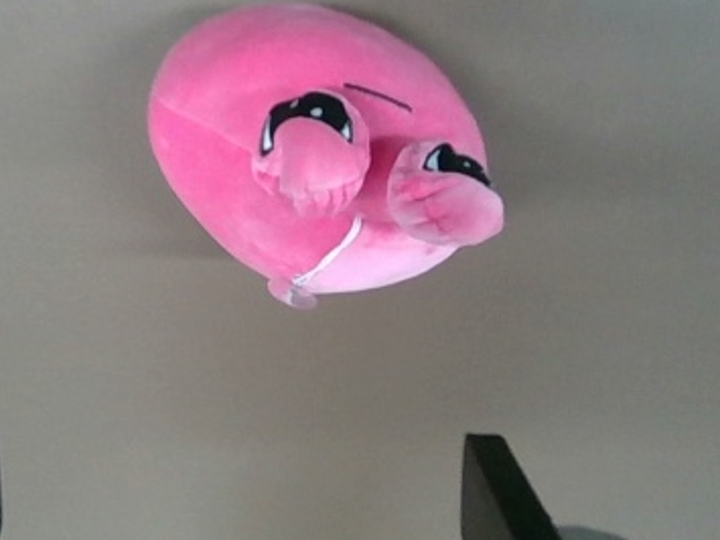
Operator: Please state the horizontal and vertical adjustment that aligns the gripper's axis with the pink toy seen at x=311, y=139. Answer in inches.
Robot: Right 1in, up 3in
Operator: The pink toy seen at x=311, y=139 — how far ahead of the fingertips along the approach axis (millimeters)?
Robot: Approximately 156mm
